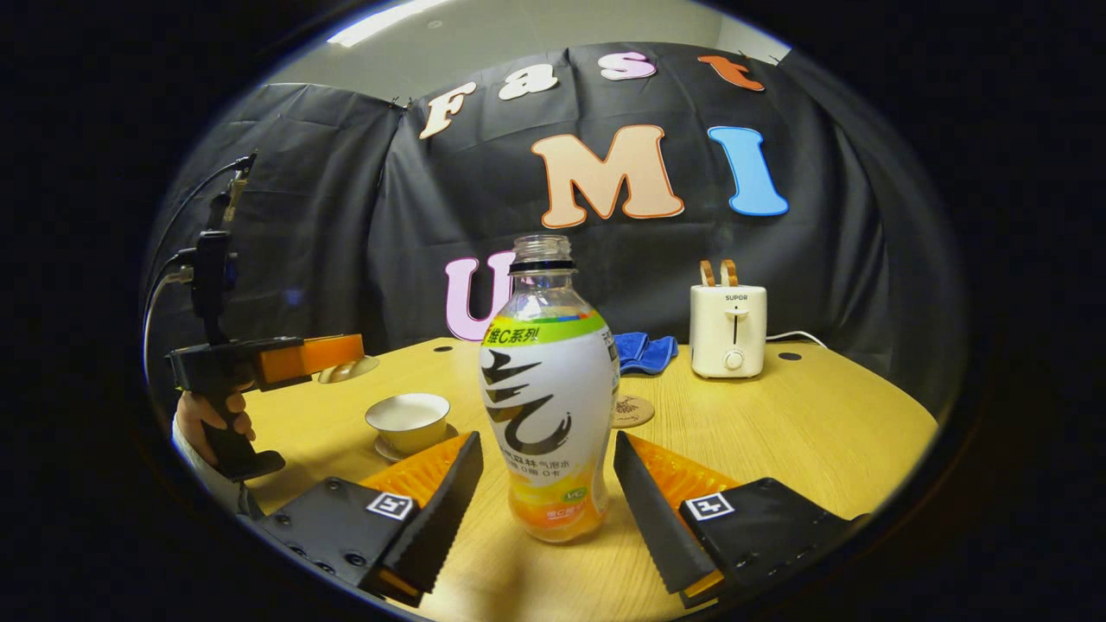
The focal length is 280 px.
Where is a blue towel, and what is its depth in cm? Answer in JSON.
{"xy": [654, 355], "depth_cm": 57.2}
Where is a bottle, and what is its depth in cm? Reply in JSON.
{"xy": [547, 348], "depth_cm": 10.0}
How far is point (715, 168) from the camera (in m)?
0.534
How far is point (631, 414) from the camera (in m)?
0.341
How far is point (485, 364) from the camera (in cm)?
10.8
